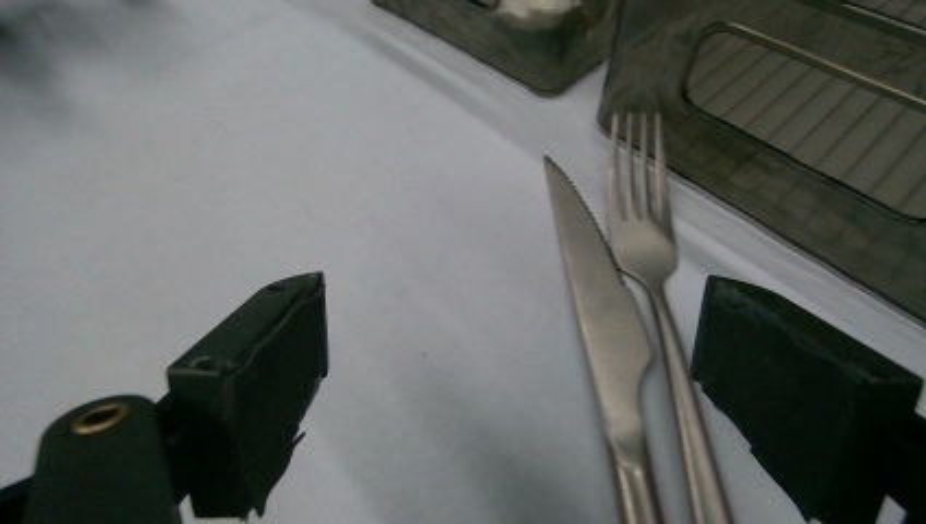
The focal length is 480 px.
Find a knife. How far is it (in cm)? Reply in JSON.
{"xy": [619, 350], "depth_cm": 15.0}
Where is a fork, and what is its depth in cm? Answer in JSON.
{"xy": [638, 191], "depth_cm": 18.5}
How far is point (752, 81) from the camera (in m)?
0.218
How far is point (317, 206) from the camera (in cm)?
19.7
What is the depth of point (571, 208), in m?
0.184
